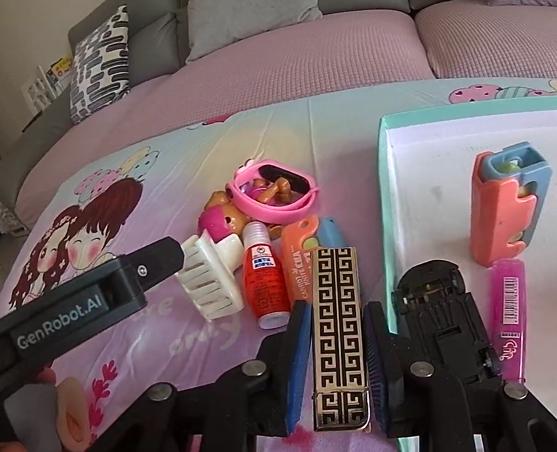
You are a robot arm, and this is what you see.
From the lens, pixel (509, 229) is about 0.120 m away.
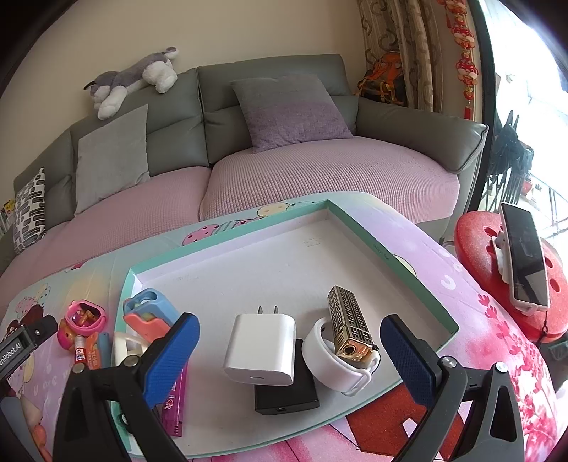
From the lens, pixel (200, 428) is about 0.119 m away.
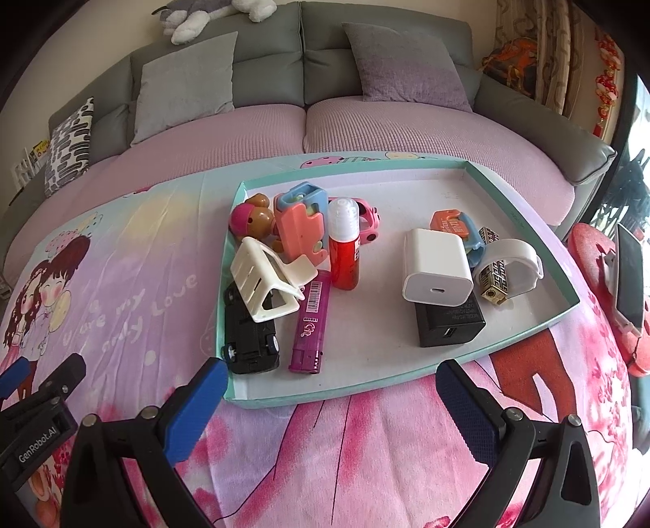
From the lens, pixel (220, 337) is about 0.149 m away.
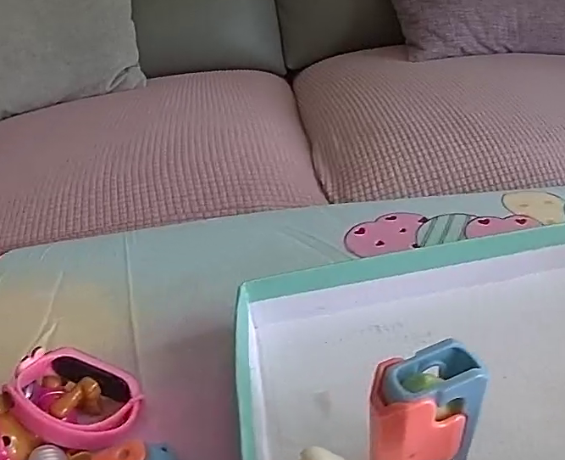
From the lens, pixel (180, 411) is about 0.238 m away.
